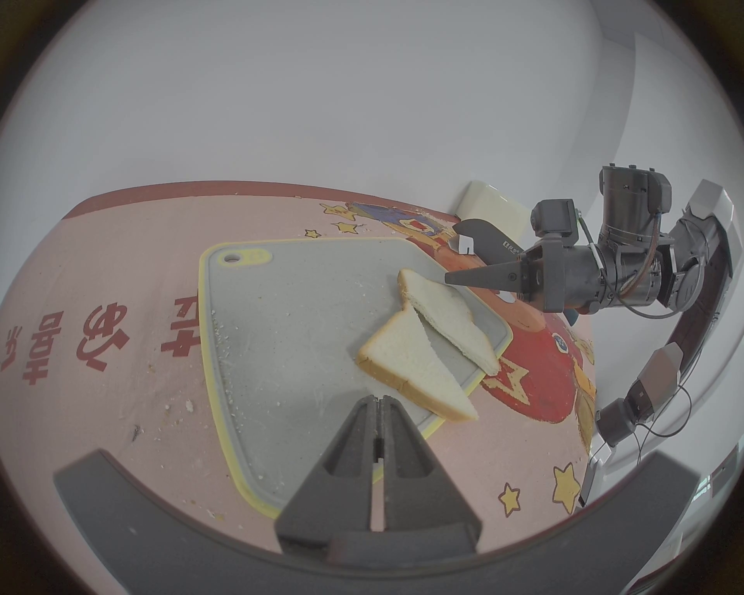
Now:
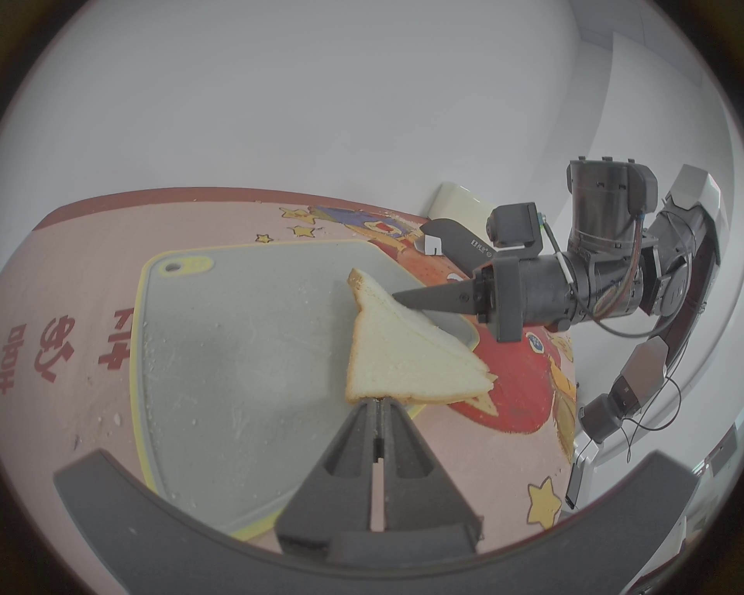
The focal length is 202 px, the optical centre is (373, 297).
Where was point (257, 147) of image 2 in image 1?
[295, 143]
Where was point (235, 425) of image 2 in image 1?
[317, 405]
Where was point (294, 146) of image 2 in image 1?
[331, 143]
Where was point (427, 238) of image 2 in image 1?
[461, 238]
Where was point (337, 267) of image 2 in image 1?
[385, 264]
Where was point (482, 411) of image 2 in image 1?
[517, 399]
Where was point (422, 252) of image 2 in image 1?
[456, 251]
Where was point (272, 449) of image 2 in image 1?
hidden
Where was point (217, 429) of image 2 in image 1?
[300, 409]
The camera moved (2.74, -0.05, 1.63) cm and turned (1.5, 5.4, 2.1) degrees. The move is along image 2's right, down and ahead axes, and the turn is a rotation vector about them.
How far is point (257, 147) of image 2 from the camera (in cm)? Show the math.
Same point in image 1: (295, 143)
Lens distortion: too large to triangulate
Estimated depth ≈ 30.3 cm
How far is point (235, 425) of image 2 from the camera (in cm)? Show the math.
Same point in image 1: (317, 405)
Lens distortion: too large to triangulate
Estimated depth ≈ 6.9 cm
